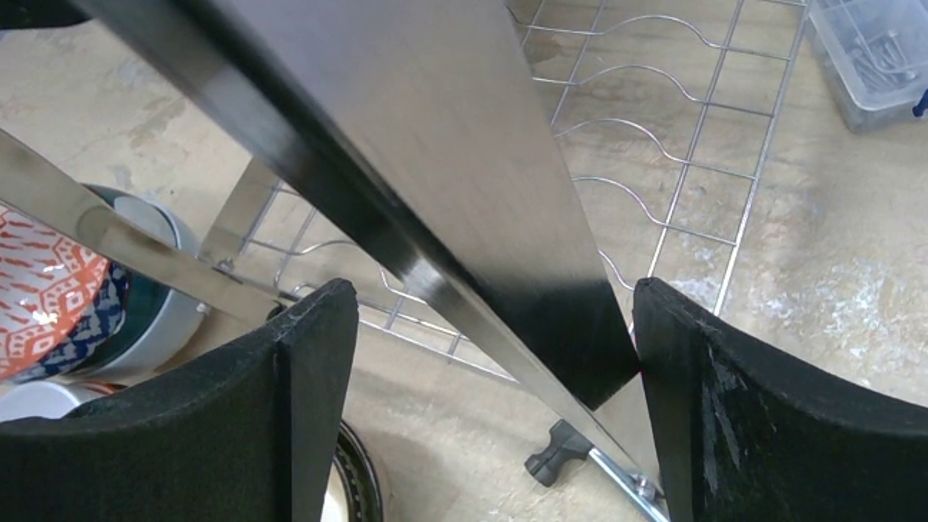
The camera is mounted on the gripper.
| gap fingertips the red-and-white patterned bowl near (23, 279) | 14.7 inches |
